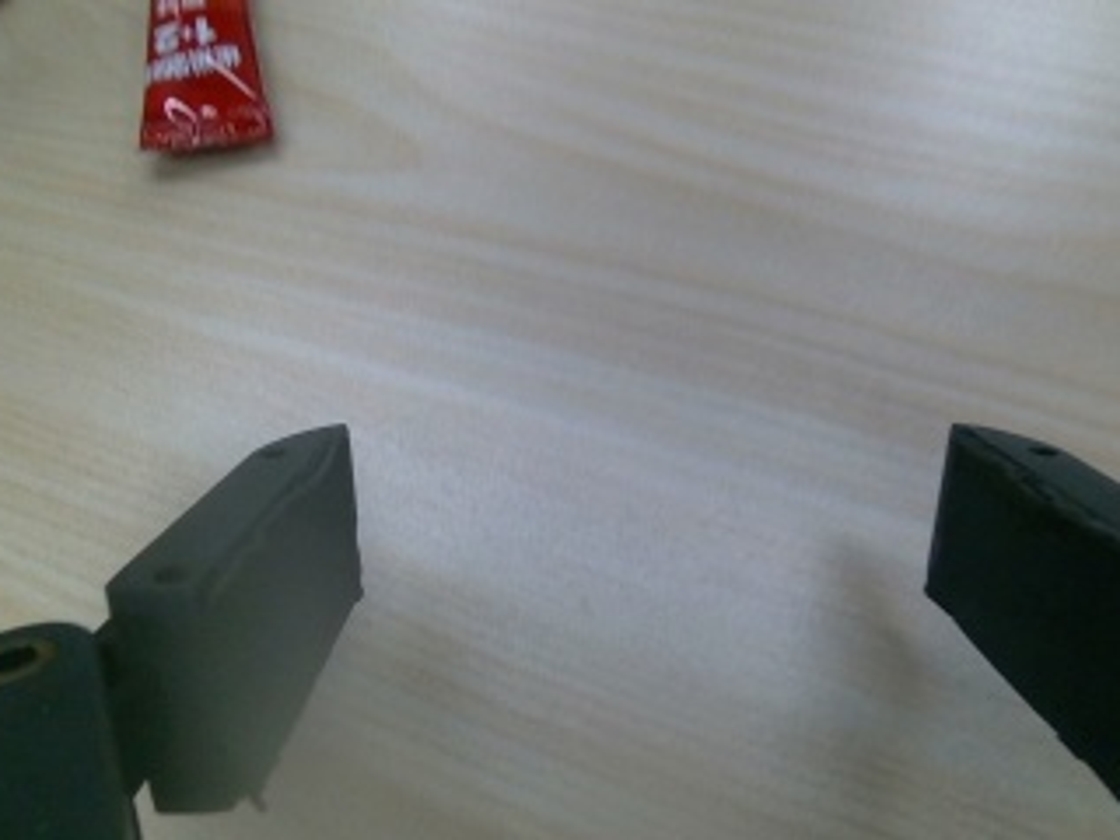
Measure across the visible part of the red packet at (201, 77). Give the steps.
Physical size ≈ 2.3 cm
Edge pixels: (148, 77), (260, 77)
Size in the image = 260 - 148 = 112 px
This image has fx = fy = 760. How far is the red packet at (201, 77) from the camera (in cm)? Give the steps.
Depth = focal length * physical size / size in the image = 760 * 2.3 / 112 = 15.6 cm
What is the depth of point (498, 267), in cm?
14.4
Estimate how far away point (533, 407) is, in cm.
13.1
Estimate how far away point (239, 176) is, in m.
0.156
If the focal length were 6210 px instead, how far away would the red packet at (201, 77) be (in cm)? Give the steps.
Depth = focal length * physical size / size in the image = 6210 * 2.3 / 112 = 127.5 cm
